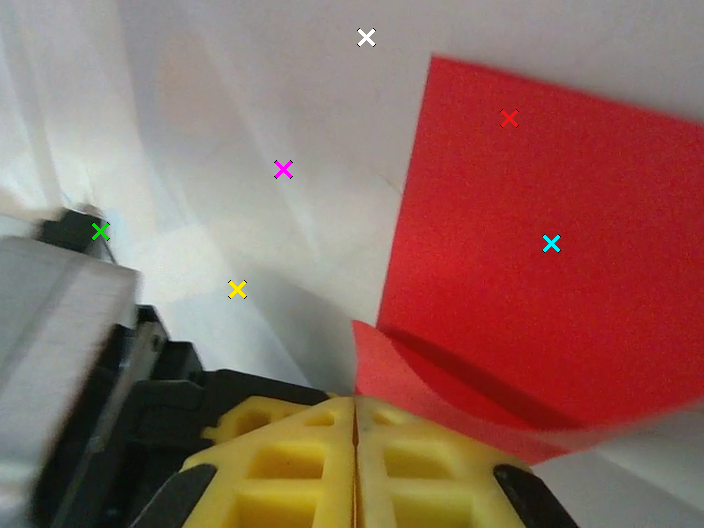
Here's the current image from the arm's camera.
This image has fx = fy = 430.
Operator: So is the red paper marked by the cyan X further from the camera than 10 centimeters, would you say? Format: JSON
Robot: {"estimate": false}
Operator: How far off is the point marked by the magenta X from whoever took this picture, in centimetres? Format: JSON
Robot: {"estimate_cm": 15.0}
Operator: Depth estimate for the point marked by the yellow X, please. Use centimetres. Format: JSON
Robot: {"estimate_cm": 20.4}
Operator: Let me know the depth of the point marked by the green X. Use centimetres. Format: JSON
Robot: {"estimate_cm": 8.9}
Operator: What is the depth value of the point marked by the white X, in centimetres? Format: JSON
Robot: {"estimate_cm": 10.7}
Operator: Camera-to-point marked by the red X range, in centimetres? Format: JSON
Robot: {"estimate_cm": 8.4}
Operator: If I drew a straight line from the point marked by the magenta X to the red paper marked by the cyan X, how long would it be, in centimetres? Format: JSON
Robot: {"estimate_cm": 9.5}
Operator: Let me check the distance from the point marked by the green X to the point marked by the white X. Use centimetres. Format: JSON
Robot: {"estimate_cm": 7.7}
